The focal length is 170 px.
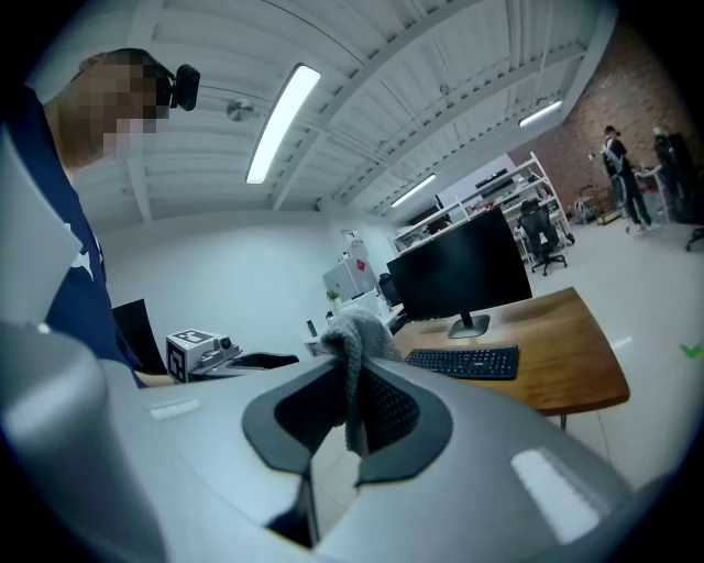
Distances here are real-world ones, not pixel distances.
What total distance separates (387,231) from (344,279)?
257.2 cm

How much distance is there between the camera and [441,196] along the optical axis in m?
4.15

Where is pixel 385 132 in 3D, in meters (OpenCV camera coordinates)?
(0.477, -2.124, 1.968)

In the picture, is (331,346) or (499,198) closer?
(331,346)

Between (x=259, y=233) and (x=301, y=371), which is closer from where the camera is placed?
(x=301, y=371)

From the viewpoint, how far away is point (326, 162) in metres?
2.19

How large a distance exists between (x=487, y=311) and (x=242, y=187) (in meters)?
2.86

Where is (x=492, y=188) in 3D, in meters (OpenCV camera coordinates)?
(3.249, -2.060, 2.931)

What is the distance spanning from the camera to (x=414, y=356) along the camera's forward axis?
66.8 cm

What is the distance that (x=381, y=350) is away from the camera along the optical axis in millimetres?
109

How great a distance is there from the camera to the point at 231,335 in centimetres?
153.7

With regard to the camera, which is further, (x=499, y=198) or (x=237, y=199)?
(x=499, y=198)

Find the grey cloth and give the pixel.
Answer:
[354,335]

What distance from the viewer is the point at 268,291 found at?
1978mm

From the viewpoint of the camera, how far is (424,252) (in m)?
0.76

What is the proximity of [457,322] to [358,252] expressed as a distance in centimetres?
251.9

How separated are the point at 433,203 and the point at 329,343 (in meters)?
5.37

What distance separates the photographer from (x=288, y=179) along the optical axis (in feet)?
6.38
